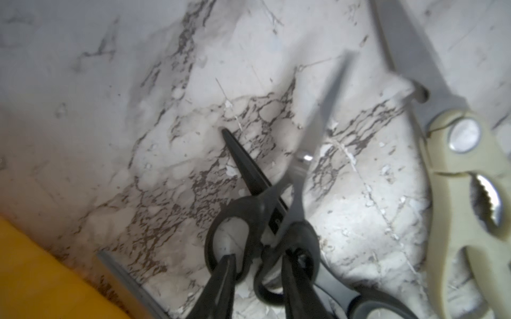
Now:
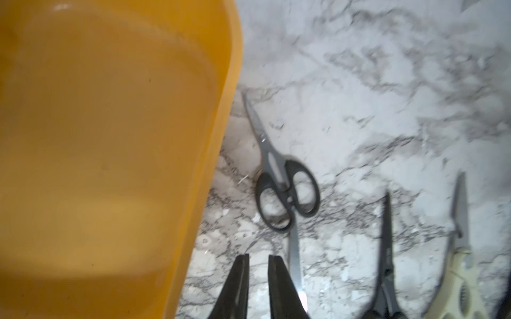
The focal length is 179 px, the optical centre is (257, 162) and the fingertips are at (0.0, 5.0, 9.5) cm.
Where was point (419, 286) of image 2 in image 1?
[388, 228]
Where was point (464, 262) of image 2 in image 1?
[452, 143]
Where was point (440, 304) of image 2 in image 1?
[441, 237]
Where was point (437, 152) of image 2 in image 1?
out of view
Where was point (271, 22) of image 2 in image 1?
out of view
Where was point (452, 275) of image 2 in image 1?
[440, 178]
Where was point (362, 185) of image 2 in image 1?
[180, 148]
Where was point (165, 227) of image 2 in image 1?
out of view
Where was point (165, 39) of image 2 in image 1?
out of view
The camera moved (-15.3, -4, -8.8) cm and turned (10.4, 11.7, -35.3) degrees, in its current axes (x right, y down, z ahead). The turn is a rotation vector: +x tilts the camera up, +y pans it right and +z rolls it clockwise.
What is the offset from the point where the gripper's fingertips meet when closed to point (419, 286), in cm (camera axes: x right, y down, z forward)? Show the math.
Match in image 1: (388, 228)
Lens distortion: small
Corrected for the turn = (388, 228) rotated by (-10.4, -11.7, 35.3) degrees = (282, 314)
Parallax in x = 282 - 419 = -137 px
Pixels from centre = 282 - 257 = 25 px
Depth = (focal length * move right - pixels from centre * move ahead) / parallax = (179 * (-15.3) - 25 * (-8.8)) / (-137) = (-2738.7 - (-220)) / (-137) = -2518.7 / (-137) = 18.4 cm
Right of the camera: about 16.6 cm
Down from the camera: about 11.9 cm
From the fingertips = (right, down, depth) - fingertips = (16.6, 11.9, 18.4) - (0.0, 5.0, 9.5) = (16.6, 6.9, 8.9) cm
If I closed now, would that point be between the fingertips? no
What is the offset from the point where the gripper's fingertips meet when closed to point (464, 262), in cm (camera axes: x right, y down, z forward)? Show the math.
Match in image 1: (452, 143)
Lens distortion: small
Corrected for the turn = (452, 143) rotated by (-10.4, -11.7, 35.3) degrees = (365, 267)
Parallax in x = 365 - 464 = -99 px
Pixels from centre = 365 - 257 = 108 px
Depth = (focal length * move right - pixels from centre * move ahead) / parallax = (179 * (-15.3) - 108 * (-8.8)) / (-99) = (-2738.7 - (-950.4)) / (-99) = -1788.3 / (-99) = 18.1 cm
Right of the camera: about 21.0 cm
Down from the camera: about 9.5 cm
From the fingertips = (right, down, depth) - fingertips = (21.0, 9.5, 18.1) - (0.0, 5.0, 9.5) = (21.0, 4.5, 8.6) cm
If I closed now, would that point be between the fingertips? no
